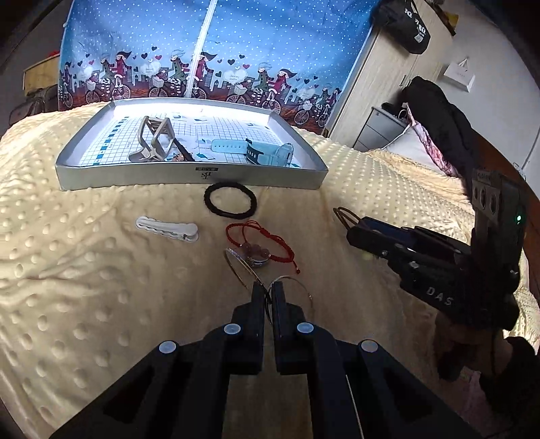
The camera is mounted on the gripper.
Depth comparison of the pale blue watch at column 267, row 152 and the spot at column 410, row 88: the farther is the spot at column 410, row 88.
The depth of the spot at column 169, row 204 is 18.2 centimeters.
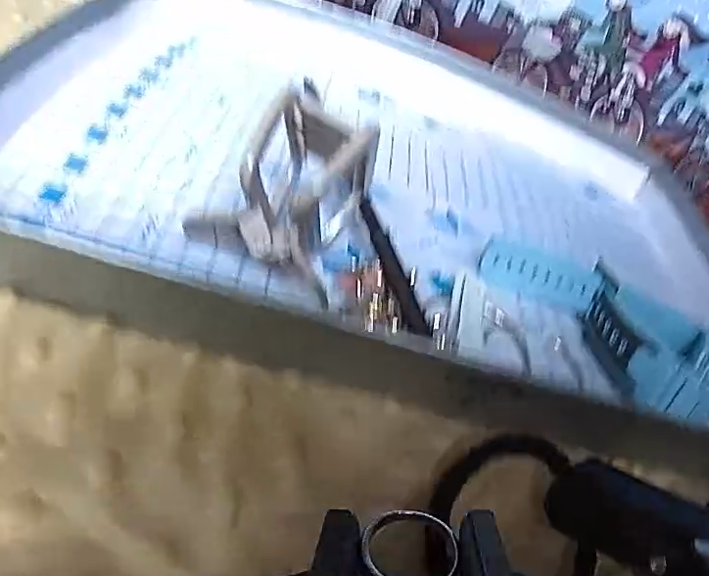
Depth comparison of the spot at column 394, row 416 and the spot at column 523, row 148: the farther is the spot at column 523, row 148.
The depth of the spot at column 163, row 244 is 19.1 centimeters.
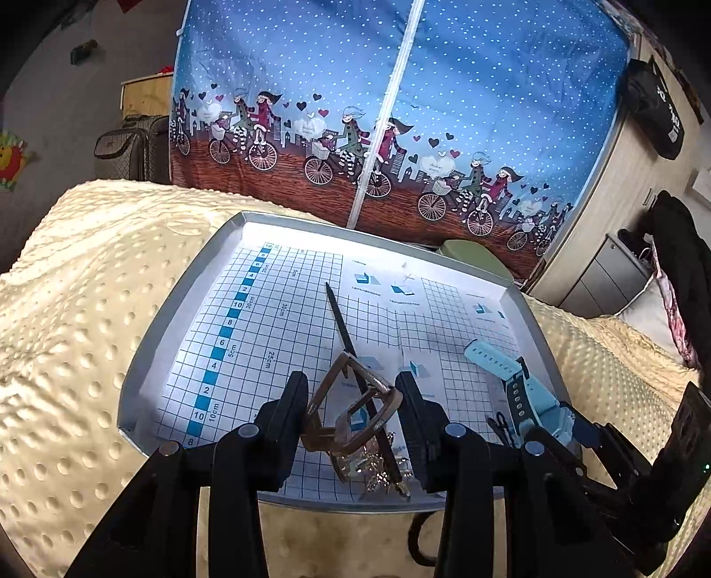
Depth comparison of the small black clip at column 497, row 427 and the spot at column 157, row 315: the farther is the small black clip at column 497, row 427.
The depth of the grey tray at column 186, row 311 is 18.9 centimeters.
